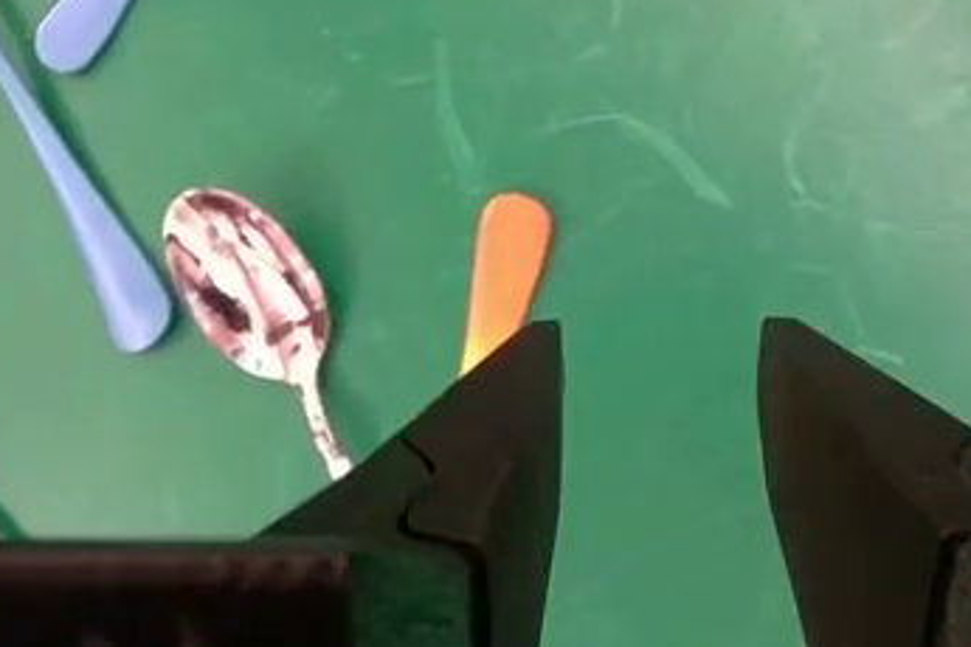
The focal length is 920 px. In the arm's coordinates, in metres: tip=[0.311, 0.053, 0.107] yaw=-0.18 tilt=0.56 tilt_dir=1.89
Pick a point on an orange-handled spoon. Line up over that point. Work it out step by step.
Orange-handled spoon: pixel (499, 271)
Going straight down, the gripper lands at: (746, 346)
Offset right in the picture ≈ -0.058 m
Offset up in the picture ≈ 0.018 m
Picture right, in the arm's axes = (cos(yaw), sin(yaw)) = (cos(-0.18), sin(-0.18)) = (0.984, -0.179)
Picture up, in the arm's axes = (-sin(yaw), cos(yaw)) = (0.179, 0.984)
Move = offset right * picture right + offset up * picture up = -0.058 * (0.984, -0.179) + 0.018 * (0.179, 0.984) = (-0.054, 0.028) m
New position = tip + move = (0.311, 0.053) + (-0.054, 0.028) = (0.257, 0.081) m
Length of the move = sqrt((-0.054)^2 + 0.028^2) = 0.061 m
Lined up already (within 0.02 m)? 0.061 >= 0.02, so no
